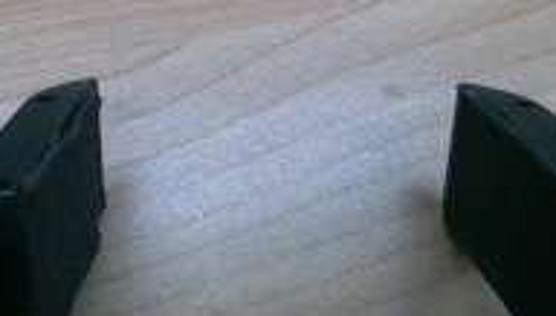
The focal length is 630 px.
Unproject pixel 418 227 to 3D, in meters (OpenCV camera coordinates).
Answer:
(0.024, 0.012, 0.112)

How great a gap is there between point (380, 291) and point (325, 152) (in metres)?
0.026

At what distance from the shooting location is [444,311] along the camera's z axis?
10.7 centimetres

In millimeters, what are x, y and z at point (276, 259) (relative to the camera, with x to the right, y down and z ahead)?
(-1, 17, 107)

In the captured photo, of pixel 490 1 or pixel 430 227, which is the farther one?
pixel 490 1

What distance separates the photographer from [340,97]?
12.1 cm

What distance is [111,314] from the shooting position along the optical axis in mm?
101

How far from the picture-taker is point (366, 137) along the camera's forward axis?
0.388 feet

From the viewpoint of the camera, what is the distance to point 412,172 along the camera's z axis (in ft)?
0.381

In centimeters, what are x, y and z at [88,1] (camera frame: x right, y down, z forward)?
(-3.9, -3.2, 12.5)

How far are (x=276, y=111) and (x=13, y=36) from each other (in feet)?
0.180

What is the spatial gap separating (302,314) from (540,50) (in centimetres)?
7.2

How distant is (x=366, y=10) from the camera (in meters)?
0.130

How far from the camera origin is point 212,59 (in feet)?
0.400

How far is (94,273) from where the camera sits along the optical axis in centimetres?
10.4

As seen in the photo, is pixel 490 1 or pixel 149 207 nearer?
pixel 149 207

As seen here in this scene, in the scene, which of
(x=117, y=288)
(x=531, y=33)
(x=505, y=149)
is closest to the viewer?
(x=505, y=149)

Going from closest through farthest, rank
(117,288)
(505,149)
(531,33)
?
(505,149) < (117,288) < (531,33)

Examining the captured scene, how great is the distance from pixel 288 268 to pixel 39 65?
0.200 feet

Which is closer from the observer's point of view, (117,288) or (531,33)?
(117,288)

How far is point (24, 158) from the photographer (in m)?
0.070

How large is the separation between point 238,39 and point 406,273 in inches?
2.11
